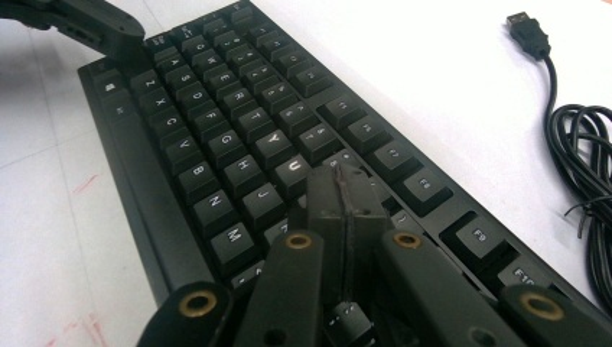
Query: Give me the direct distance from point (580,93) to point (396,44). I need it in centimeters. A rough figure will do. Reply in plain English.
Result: Around 12 cm, point to point.
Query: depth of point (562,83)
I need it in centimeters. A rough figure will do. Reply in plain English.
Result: About 19 cm from the camera.
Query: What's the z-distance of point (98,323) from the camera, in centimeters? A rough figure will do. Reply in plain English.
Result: About 13 cm from the camera.
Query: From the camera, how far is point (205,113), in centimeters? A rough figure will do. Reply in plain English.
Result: Depth: 16 cm.
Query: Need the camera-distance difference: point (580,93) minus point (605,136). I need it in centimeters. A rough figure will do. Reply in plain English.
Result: It's 3 cm farther away.
